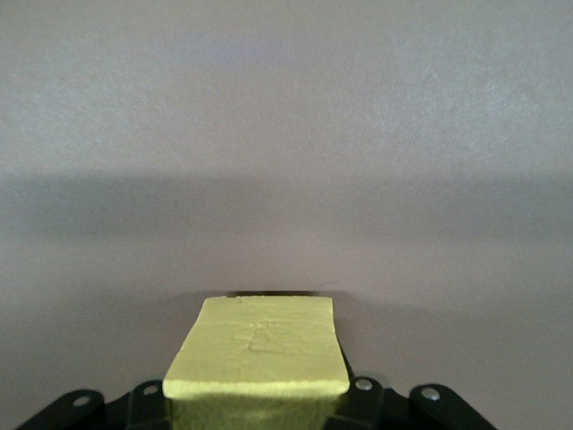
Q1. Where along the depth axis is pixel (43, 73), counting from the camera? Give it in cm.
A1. ~16.2 cm

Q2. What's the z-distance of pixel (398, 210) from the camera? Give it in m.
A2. ~0.168 m

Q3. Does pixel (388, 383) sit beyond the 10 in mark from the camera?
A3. no

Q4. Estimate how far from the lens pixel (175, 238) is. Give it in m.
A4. ~0.172 m

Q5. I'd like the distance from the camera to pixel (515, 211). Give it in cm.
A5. ~16.7 cm

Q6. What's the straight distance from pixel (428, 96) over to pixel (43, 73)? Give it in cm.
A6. ~17.3 cm

